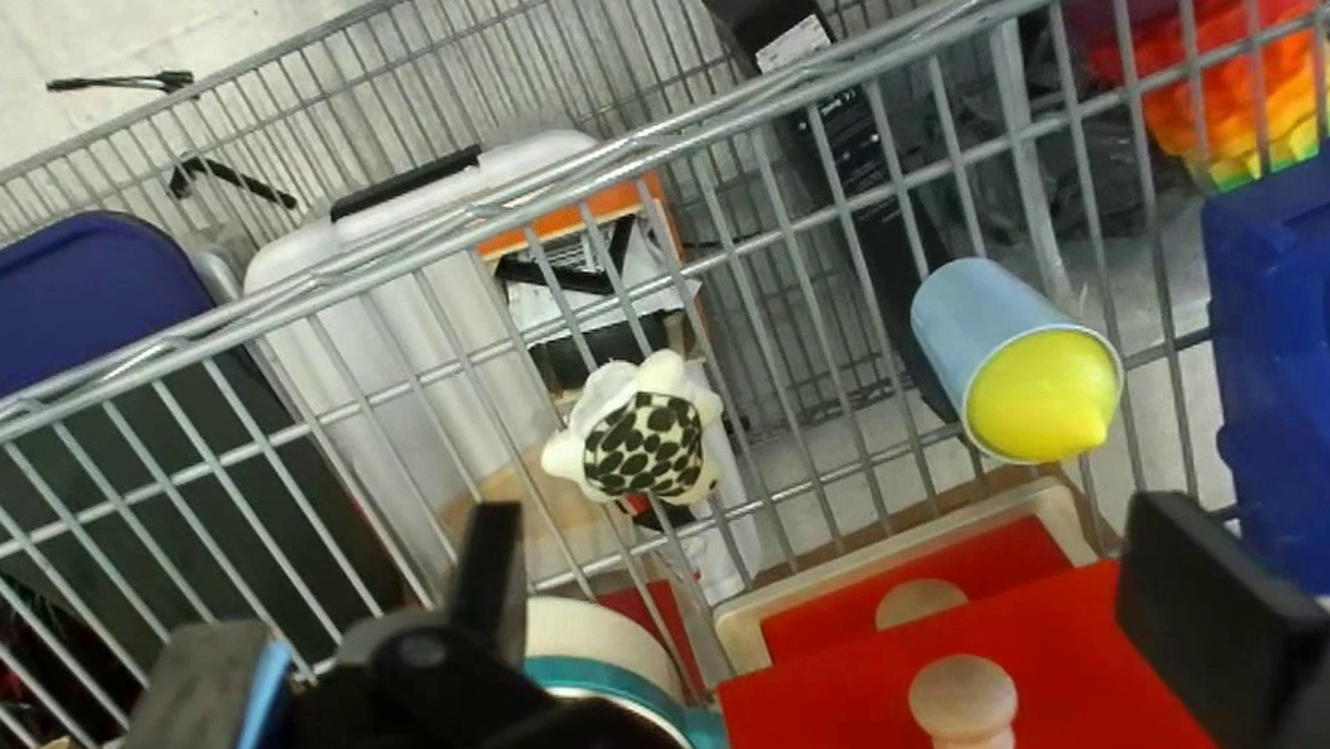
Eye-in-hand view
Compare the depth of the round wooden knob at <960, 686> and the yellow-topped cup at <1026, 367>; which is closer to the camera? The round wooden knob.
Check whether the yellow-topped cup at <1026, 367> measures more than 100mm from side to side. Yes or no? No.
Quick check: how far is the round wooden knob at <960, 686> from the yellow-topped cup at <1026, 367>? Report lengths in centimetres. Around 11.0cm.
